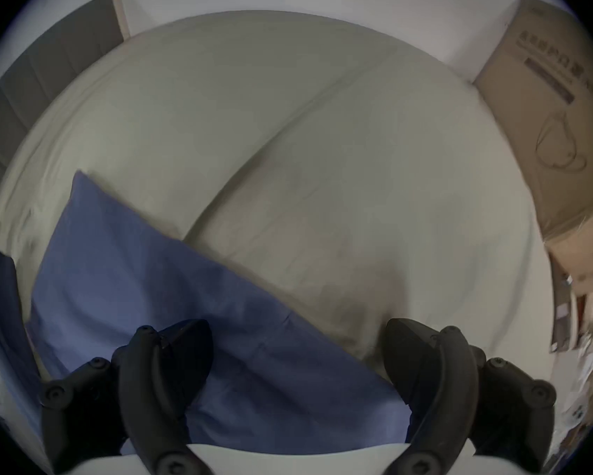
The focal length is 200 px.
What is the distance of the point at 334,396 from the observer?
0.07m

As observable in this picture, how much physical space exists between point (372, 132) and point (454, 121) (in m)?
0.13

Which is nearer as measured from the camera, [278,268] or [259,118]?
[278,268]

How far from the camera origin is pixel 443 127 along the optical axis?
139 mm

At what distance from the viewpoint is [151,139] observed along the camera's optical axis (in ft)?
0.35

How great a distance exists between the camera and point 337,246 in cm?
9.4

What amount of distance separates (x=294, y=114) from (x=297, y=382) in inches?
6.16

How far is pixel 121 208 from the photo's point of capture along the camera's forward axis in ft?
0.29

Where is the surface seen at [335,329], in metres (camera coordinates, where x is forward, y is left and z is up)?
(0.082, -0.017, -0.041)

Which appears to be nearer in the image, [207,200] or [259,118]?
[207,200]

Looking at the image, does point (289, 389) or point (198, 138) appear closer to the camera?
point (289, 389)

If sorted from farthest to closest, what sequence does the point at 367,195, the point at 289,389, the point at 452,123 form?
the point at 452,123 → the point at 367,195 → the point at 289,389

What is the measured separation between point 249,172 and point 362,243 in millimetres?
70

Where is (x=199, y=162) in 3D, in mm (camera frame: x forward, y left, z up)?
(102, 57, 44)

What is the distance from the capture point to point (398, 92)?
0.15m

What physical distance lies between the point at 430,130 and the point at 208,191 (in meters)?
0.18

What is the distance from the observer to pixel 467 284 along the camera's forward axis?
9.3 centimetres

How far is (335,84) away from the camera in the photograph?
13.7 centimetres

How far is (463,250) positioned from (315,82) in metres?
0.17

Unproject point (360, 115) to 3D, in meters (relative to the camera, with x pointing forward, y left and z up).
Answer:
(0.126, -0.048, 0.090)

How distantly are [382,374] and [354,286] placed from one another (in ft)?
0.16

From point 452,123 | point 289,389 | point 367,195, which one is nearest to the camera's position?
point 289,389

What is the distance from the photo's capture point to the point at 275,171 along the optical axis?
0.10 m
